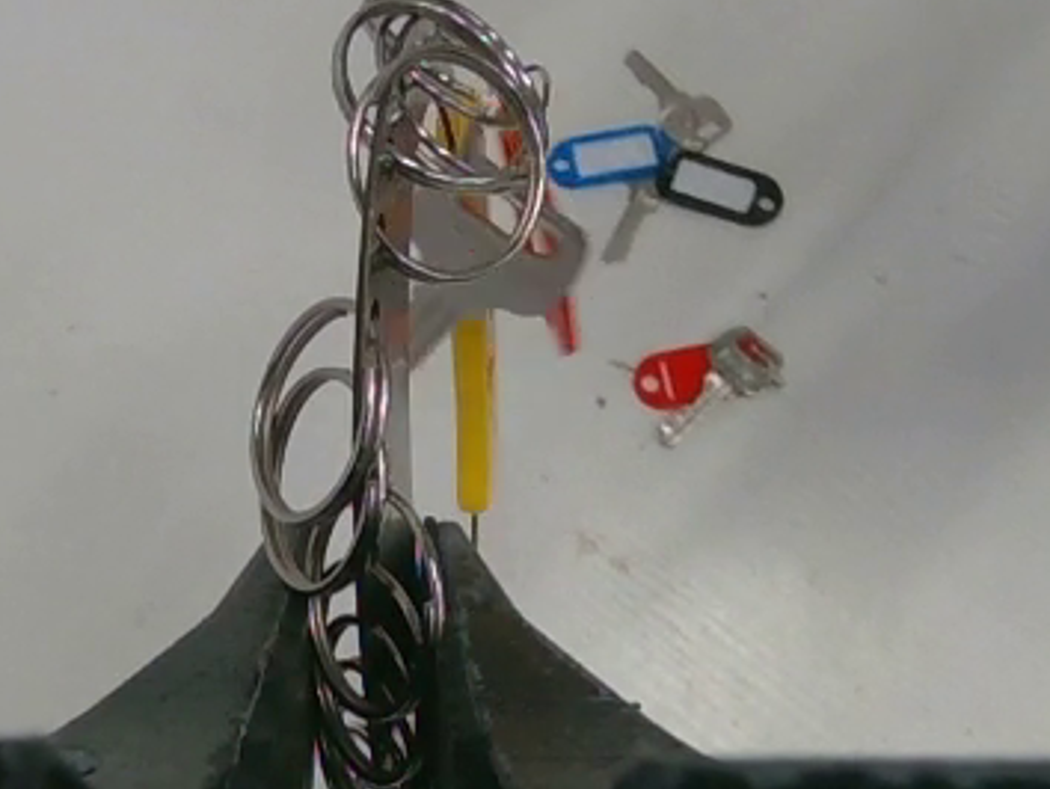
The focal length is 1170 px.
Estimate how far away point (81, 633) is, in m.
0.42
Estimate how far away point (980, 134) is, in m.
0.44
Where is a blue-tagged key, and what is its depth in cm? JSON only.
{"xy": [606, 155], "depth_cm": 45.2}
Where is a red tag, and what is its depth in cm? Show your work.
Pixel: (665, 378)
Endpoints: (633, 386), (706, 374)
Span in the image = √((706 − 633)² + (386 − 374)²) = 74 px
True span ≈ 2.6 cm
Distance from the camera = focal length × true span / span in the image = 1170 × 2.6 / 74 = 41.1 cm
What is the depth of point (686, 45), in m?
0.47
